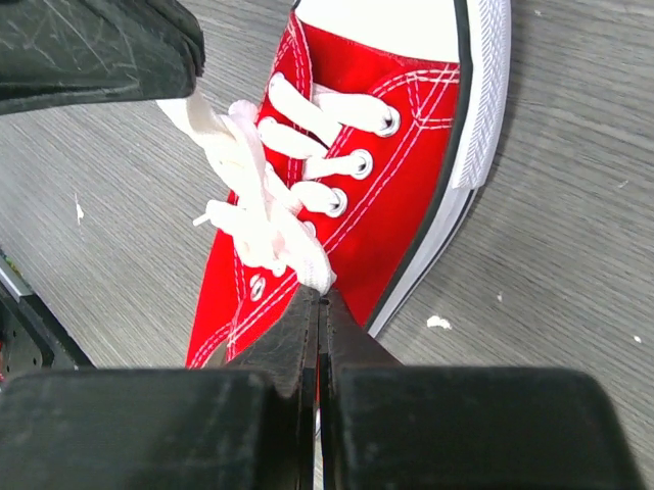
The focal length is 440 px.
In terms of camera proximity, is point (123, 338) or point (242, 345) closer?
point (242, 345)

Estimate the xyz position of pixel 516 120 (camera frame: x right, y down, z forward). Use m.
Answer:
(0.069, -0.045, 0.160)

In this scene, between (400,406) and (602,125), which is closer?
(400,406)

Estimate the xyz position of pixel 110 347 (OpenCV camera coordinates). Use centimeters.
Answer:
(-15.7, 7.5, 32.0)

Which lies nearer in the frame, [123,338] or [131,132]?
[131,132]

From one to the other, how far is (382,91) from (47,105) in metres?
0.093

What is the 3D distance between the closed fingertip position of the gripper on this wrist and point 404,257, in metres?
0.033

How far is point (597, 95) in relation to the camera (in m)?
0.145

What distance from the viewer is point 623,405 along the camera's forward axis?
0.484 ft

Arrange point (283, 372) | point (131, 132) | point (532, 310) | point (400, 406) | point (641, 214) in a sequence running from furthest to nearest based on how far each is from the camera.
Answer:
point (131, 132)
point (532, 310)
point (641, 214)
point (283, 372)
point (400, 406)

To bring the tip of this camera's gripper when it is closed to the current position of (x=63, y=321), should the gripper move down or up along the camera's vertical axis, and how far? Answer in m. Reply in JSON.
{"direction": "down", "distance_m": 0.044}

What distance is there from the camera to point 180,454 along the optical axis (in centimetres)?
3.0

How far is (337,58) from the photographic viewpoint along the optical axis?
151 millimetres

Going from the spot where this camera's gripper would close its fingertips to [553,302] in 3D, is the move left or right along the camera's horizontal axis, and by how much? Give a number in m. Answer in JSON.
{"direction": "right", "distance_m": 0.084}

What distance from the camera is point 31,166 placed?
1.206 feet

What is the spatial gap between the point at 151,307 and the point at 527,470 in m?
0.290

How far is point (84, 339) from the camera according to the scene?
0.339m

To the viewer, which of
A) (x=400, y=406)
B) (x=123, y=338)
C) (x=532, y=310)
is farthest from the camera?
(x=123, y=338)

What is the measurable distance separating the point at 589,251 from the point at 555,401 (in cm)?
13.8

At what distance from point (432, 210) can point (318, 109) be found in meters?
0.053

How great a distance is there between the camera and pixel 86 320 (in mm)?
336

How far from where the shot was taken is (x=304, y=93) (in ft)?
0.515

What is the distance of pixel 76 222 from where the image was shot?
33.3cm

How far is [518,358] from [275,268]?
97 millimetres

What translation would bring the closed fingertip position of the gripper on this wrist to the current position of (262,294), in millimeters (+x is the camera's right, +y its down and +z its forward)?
(-22, 1, 16)

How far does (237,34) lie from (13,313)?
1.056 ft

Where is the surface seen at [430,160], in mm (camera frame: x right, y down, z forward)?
(34, -27, 143)
